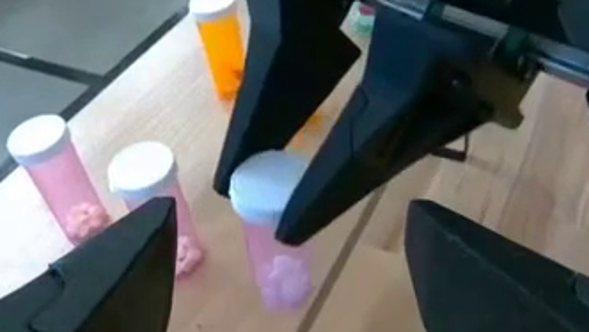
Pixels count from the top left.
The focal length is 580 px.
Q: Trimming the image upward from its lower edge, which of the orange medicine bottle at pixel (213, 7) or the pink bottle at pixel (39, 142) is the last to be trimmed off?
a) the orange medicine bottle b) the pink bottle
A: a)
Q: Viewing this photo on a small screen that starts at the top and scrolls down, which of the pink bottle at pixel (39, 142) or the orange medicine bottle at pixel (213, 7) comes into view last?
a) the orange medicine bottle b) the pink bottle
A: b)
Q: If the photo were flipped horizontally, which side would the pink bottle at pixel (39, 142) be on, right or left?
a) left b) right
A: b)
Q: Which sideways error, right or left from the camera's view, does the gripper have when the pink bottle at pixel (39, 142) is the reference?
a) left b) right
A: b)
